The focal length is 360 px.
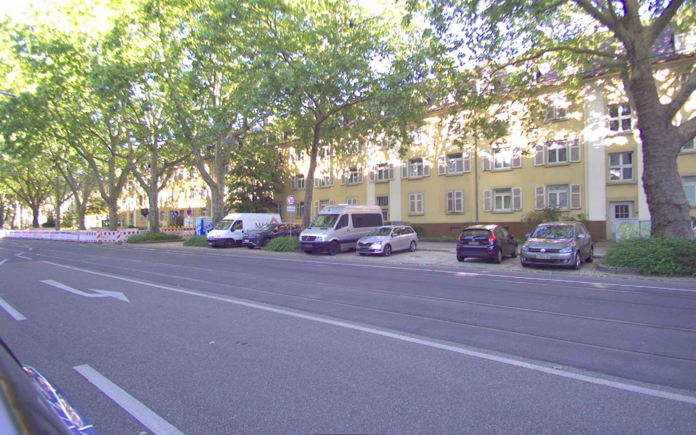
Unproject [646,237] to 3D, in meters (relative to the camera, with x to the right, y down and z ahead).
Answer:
(9.83, 0.66, 11.72)

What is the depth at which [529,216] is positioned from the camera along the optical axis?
75.1 ft

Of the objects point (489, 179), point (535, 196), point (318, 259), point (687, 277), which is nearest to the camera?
point (687, 277)

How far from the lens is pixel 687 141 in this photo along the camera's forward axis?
38.5 ft

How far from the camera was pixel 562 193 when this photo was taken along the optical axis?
2388 cm

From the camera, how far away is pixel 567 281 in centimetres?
890

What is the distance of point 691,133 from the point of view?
11.7 meters

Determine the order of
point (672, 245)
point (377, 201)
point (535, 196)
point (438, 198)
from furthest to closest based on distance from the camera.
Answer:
point (377, 201) → point (438, 198) → point (535, 196) → point (672, 245)

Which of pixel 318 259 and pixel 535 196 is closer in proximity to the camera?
pixel 318 259

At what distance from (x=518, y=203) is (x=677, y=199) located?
552 inches

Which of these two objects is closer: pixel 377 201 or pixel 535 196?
pixel 535 196

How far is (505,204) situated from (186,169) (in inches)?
1403

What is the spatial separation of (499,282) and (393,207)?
22.7 meters

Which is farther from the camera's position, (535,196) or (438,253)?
(535,196)

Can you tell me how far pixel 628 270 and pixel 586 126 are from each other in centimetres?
1539

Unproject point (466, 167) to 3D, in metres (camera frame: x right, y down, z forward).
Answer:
(9.45, -3.62, 27.52)

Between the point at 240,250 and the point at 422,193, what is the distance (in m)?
15.2

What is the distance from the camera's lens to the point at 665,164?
38.1 feet

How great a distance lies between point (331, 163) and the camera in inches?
1421

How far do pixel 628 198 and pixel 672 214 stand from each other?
11943mm

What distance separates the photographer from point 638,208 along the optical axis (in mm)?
21133

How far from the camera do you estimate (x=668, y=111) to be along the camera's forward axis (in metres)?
11.6

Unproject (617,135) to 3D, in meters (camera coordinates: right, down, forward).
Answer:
(16.50, -4.72, 21.75)
